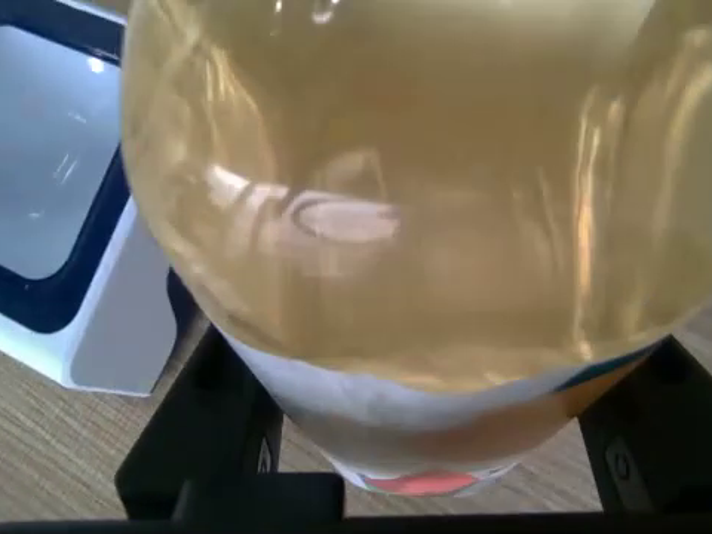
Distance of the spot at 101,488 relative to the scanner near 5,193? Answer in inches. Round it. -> 4 inches
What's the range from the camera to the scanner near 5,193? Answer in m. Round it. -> 0.14 meters
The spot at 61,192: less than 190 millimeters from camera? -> yes
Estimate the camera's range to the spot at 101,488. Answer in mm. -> 183 millimeters
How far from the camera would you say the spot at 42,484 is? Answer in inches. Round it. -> 7 inches
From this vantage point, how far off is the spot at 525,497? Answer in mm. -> 165 millimeters
